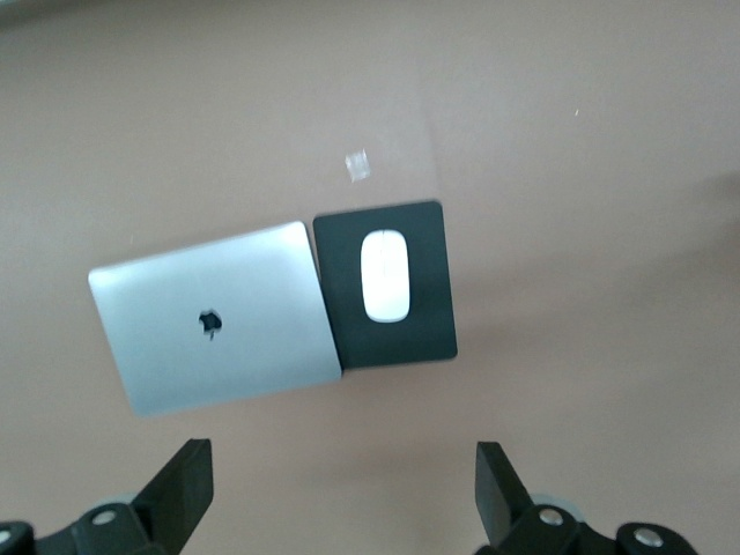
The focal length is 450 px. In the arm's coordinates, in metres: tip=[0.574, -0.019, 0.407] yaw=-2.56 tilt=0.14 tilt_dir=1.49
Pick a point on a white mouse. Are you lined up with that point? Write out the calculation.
White mouse: at (384, 254)
Spot straight below the gripper: (394, 267)
Offset right in the picture ≈ -0.012 m
Offset up in the picture ≈ 0.015 m
Picture right, in the arm's axes = (cos(yaw), sin(yaw)) = (cos(-2.56), sin(-2.56)) = (-0.836, -0.549)
Picture up, in the arm's axes = (-sin(yaw), cos(yaw)) = (0.549, -0.836)
Move = offset right × picture right + offset up × picture up = -0.012 × (-0.836, -0.549) + 0.015 × (0.549, -0.836) = (0.018, -0.006) m
Target = tip + move = (0.574, -0.019) + (0.018, -0.006) = (0.592, -0.025) m
Distance to move = √(0.018² + (-0.006)²) = 0.019 m
Lined up (within 0.02 m)? 0.019 < 0.02, so yes
